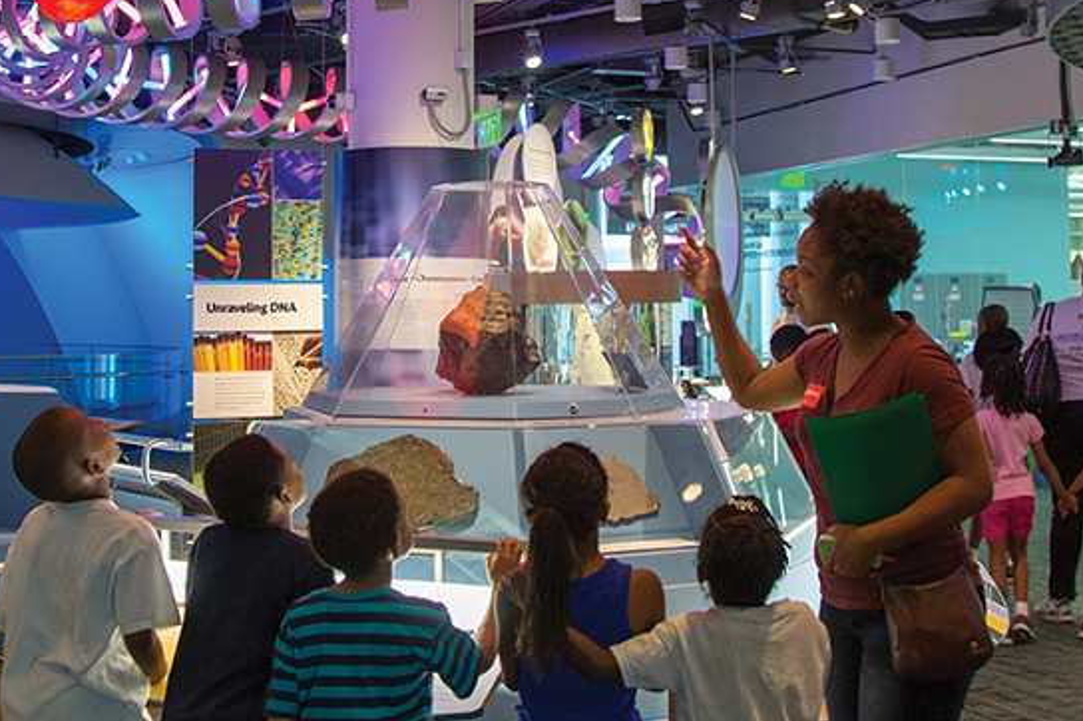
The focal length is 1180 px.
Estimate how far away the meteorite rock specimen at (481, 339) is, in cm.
331.1
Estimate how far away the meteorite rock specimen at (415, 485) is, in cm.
291.2
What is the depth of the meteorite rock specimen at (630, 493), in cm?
287.7
